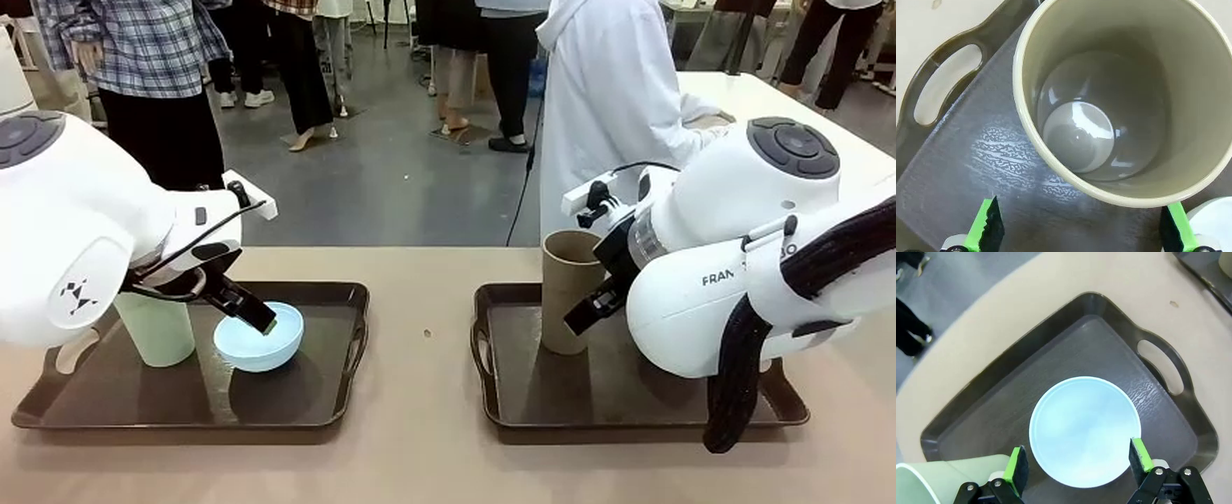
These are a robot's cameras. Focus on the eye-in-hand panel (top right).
Tell me whether the brown cup at (1139, 21) is closer to the camera than point (949, 146).
Yes
Let me know the depth of point (972, 181).
0.240 m
Could you estimate how far point (951, 29) is from the camera?
0.263 m
Camera-to-point (1229, 226) range?
0.238 m
How much farther than point (1206, 123) is point (1153, 81) from the camera?
0.041 m
